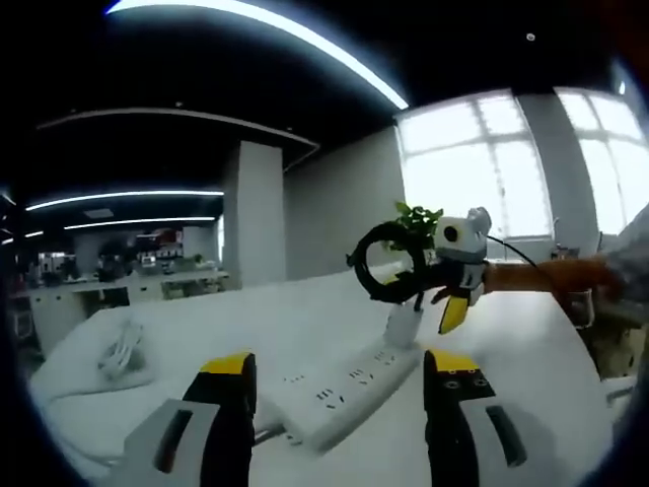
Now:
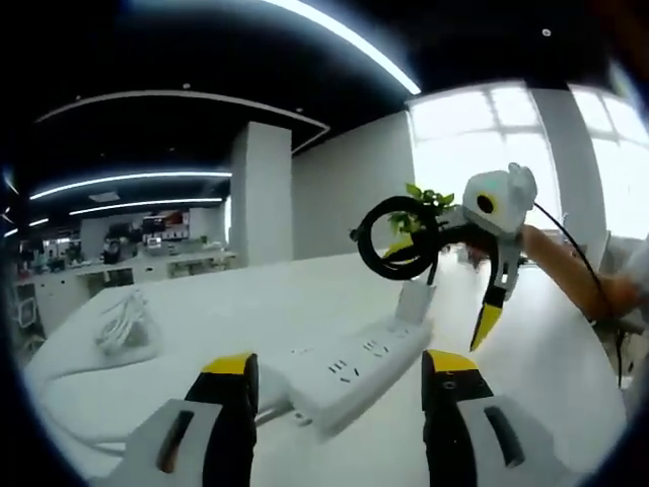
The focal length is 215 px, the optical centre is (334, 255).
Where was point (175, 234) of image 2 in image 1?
[169, 253]
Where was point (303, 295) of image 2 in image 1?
[295, 320]
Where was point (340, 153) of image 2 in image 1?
[330, 171]
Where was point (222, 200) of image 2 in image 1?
[215, 219]
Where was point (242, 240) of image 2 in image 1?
[235, 260]
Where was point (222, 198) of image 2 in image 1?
[215, 217]
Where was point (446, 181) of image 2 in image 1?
[436, 196]
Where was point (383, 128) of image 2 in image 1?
[372, 144]
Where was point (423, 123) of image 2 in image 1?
[412, 137]
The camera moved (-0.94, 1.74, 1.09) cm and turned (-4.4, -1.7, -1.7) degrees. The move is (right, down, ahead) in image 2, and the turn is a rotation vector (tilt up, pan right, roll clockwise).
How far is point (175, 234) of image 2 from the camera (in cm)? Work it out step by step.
Match in image 1: (169, 253)
Lens distortion: too large to triangulate
Depth: about 371.5 cm
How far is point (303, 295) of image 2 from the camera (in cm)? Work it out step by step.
Match in image 1: (295, 320)
Lens distortion: small
Corrected for the turn = (295, 320) rotated by (4.4, 1.7, 1.7) degrees = (301, 301)
Shift in y = 301 - 295 = 6 px, too small to triangulate
Depth: about 43.3 cm
